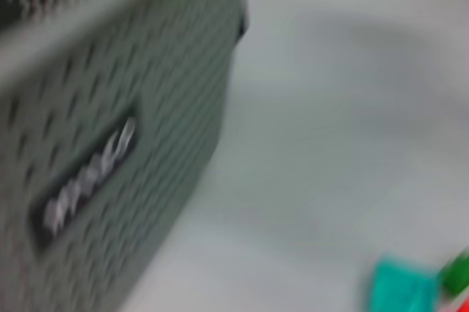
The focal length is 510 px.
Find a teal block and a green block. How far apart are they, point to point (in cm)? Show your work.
Teal block: pixel (404, 295), depth ≈ 26.7 cm
Green block: pixel (460, 272), depth ≈ 27.8 cm
Gap in the image plane ≈ 3.4 cm
Depth gap = 27.8 − 26.7 = 1.1 cm
Distance = √(gap in the image plane² + depth gap²) = √(3.4² + 1.1²) = 3.6 cm
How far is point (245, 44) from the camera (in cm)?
45.5
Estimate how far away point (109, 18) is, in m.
0.141
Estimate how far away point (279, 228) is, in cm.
30.1
